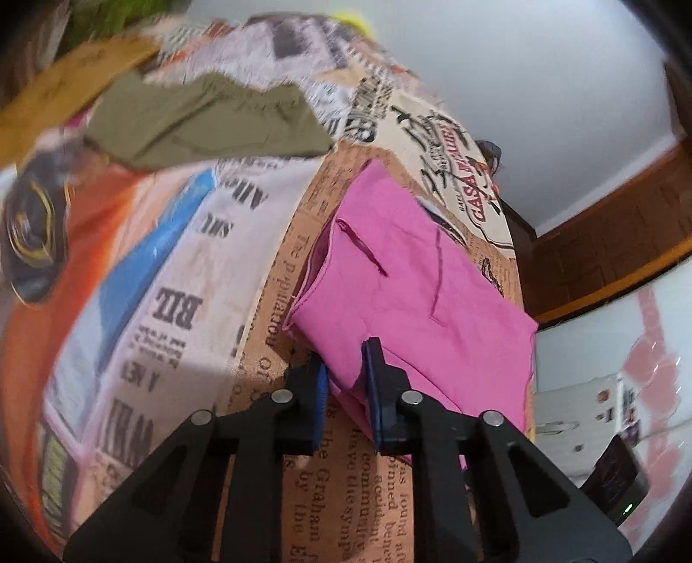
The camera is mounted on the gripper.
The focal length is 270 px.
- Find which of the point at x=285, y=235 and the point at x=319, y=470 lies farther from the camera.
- The point at x=285, y=235
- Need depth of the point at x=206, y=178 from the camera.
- Around 7.4 inches
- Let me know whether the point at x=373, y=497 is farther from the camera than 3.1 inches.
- Yes
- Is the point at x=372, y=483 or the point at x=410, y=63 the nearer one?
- The point at x=372, y=483
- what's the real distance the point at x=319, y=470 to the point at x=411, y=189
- Around 10.7 inches
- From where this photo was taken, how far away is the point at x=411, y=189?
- Around 10.9 inches
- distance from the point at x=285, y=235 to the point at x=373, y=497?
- Around 6.7 inches
